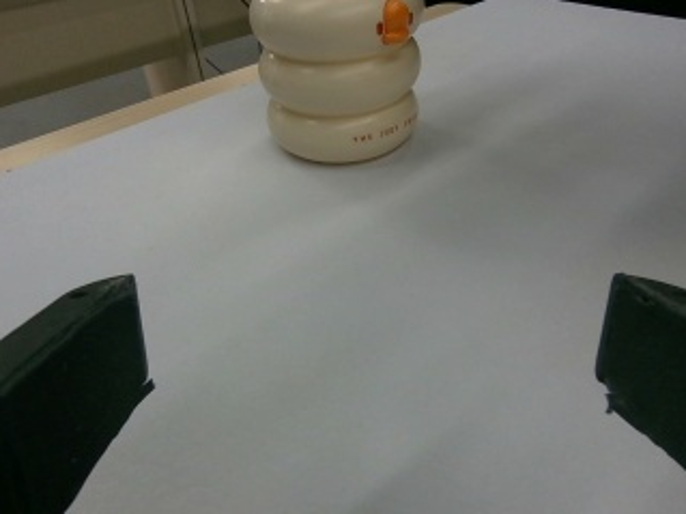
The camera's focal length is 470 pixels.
Using depth, how far is the spot at (454,343) from the spot at (624,134)? (Unit: m) Just the number.
Answer:
0.225
If I'm looking through this camera, how far away is the spot at (431,149)? (Unit: m) Just the number.
Answer:
0.316
the depth at the spot at (618,226)? (Unit: m) Just the number.
Answer:
0.247
